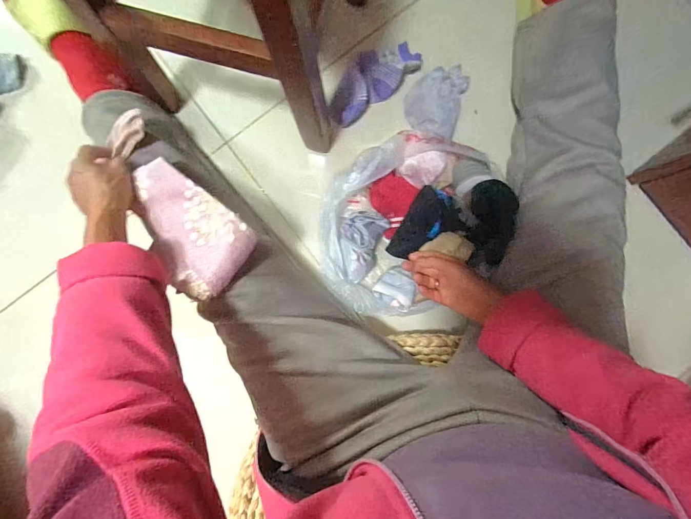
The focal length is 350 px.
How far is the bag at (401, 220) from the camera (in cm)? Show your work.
Edges: (321, 222), (516, 222)
Physical size: about 31.2 cm
Apparent size = 516 - 321 = 195 px
Depth = focal length * physical size / apparent size = 350 * 31.2 / 195 = 56.0 cm
